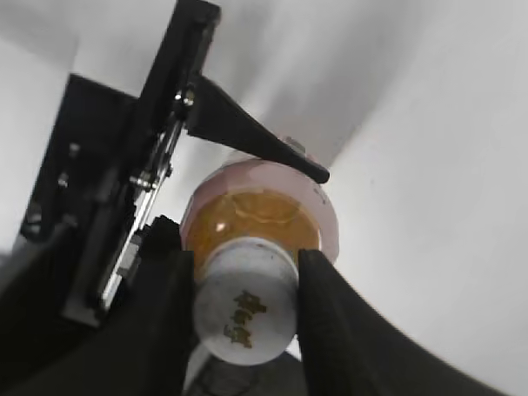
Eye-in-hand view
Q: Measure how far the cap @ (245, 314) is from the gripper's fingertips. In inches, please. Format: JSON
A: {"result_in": 0.7}
